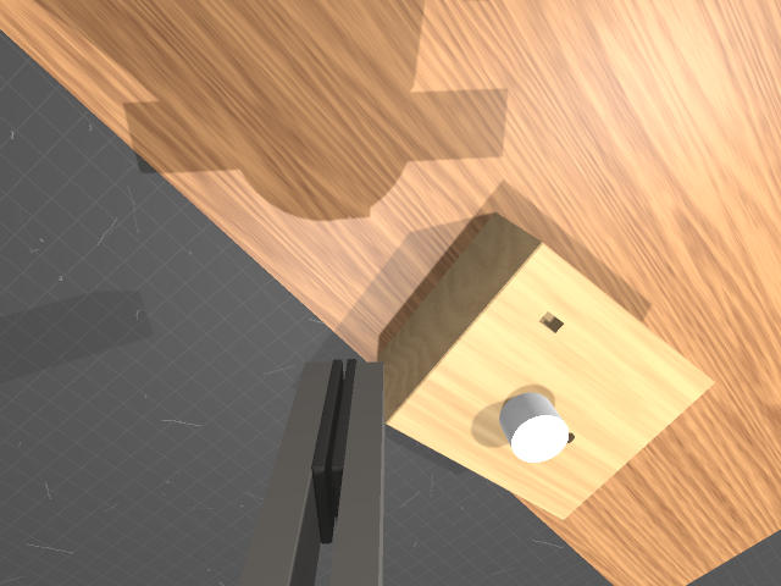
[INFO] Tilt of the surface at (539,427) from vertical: 90°
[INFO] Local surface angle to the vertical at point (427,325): 0°
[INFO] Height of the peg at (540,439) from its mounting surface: 0.5 inches
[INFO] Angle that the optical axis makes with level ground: 67°
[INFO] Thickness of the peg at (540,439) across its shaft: 0.7 inches
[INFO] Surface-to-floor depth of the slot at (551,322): 0.2 inches
